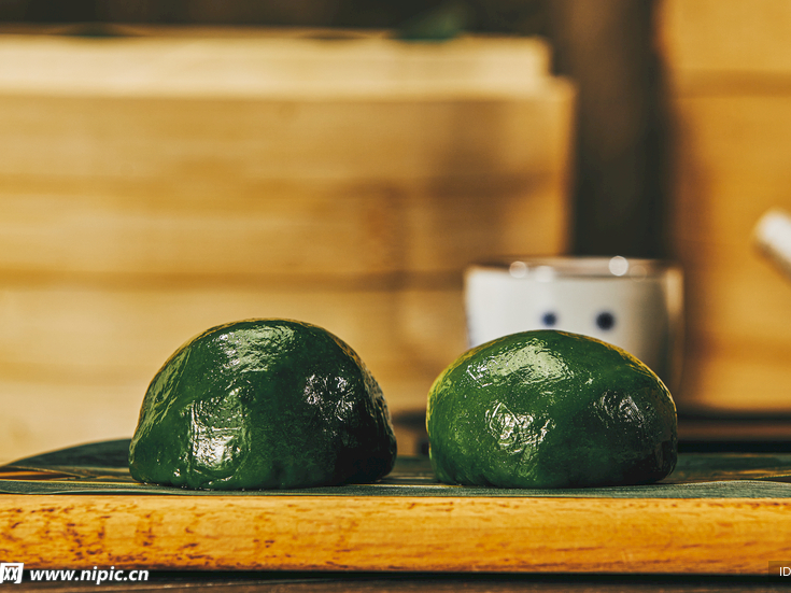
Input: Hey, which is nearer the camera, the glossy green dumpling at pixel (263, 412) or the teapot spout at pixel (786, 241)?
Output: the glossy green dumpling
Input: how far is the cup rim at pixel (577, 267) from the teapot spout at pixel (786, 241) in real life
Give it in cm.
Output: about 7.9cm
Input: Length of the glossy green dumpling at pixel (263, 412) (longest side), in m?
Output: about 0.058m
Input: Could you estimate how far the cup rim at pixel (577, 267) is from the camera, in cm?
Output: about 53.8cm
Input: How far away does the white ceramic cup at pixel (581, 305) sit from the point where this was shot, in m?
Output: about 0.504m
